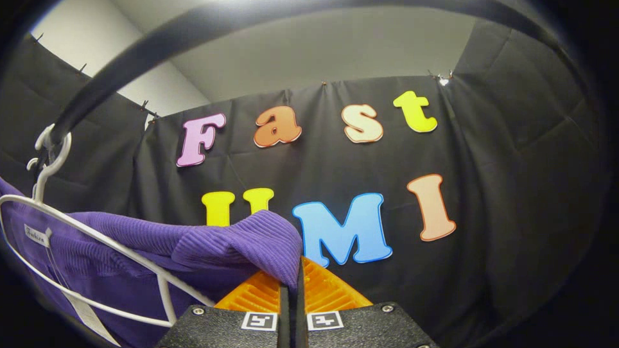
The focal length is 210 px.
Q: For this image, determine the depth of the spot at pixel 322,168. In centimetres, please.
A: around 84.4 cm
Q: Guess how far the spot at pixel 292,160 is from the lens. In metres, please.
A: around 0.877 m
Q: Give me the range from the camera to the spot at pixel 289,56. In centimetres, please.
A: around 204.3 cm
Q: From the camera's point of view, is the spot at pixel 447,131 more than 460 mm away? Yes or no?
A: yes
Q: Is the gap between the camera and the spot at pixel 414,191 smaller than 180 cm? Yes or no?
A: yes
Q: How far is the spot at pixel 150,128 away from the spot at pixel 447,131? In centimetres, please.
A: around 172.2 cm
